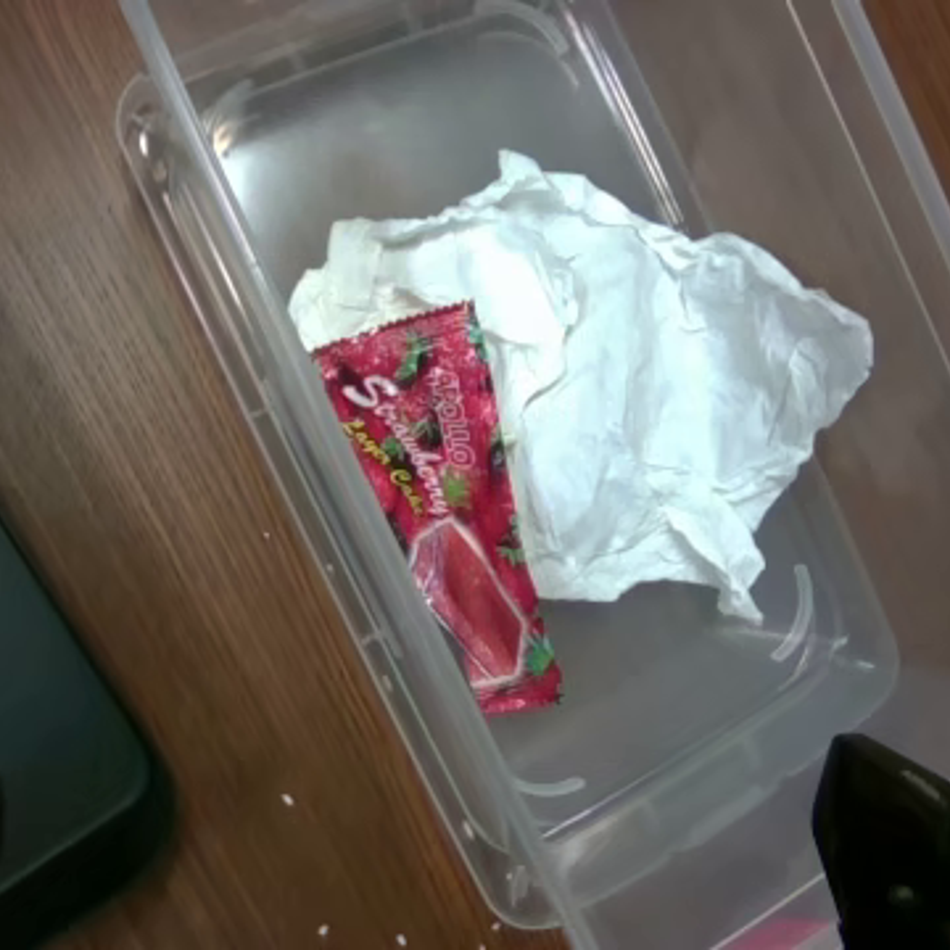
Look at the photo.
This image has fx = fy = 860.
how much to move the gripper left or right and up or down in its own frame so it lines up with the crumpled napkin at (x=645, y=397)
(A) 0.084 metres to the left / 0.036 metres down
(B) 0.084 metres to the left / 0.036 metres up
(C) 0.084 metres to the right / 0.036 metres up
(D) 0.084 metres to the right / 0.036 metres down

D

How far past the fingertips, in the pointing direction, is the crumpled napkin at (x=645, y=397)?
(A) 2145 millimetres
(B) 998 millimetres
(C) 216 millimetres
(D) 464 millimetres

C

